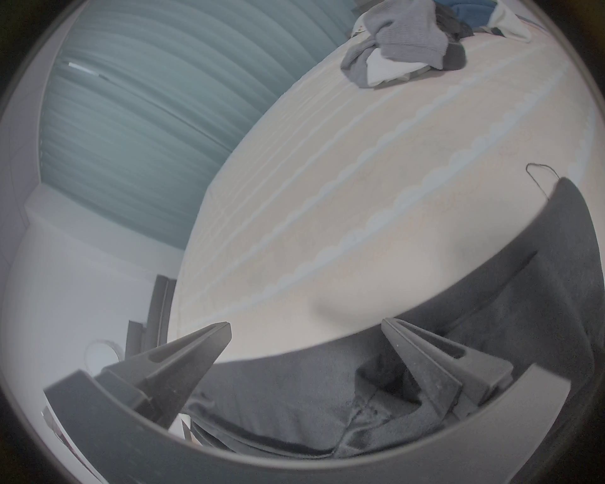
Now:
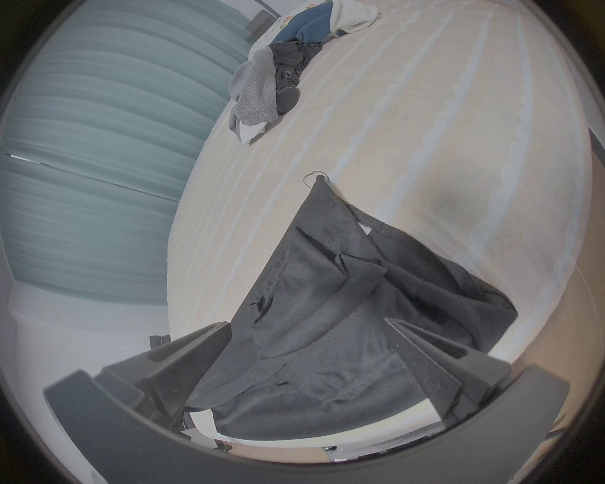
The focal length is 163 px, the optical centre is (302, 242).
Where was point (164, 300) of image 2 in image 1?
[182, 247]
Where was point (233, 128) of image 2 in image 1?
[346, 67]
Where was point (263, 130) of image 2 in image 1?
[407, 77]
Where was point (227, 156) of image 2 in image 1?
[322, 100]
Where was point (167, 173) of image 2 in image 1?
[228, 118]
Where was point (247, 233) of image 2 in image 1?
[372, 209]
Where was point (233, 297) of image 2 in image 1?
[296, 315]
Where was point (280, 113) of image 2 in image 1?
[440, 67]
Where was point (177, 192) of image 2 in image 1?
[233, 141]
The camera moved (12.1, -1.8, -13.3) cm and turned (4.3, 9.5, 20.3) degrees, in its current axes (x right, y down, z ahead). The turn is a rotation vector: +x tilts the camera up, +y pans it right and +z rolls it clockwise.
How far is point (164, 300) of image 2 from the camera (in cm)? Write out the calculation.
Same point in image 1: (182, 247)
Lens distortion: too large to triangulate
Depth: about 188.0 cm
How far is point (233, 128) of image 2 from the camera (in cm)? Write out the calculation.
Same point in image 1: (346, 67)
Lens distortion: too large to triangulate
Depth: about 39.0 cm
